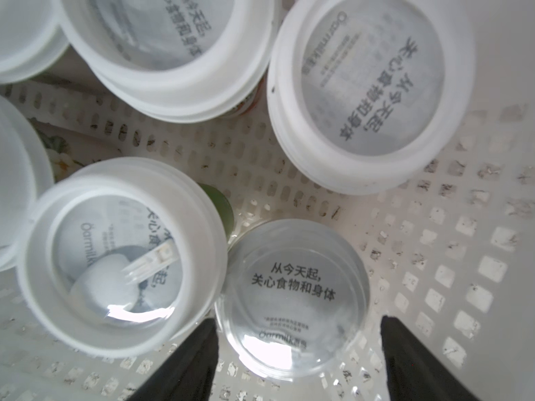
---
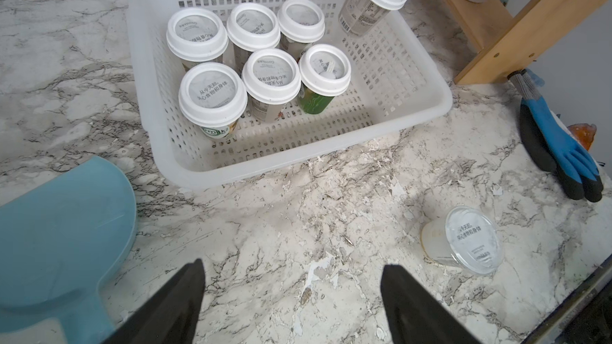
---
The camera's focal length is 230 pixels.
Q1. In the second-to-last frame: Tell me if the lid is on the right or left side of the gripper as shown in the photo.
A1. right

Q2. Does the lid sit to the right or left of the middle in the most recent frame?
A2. left

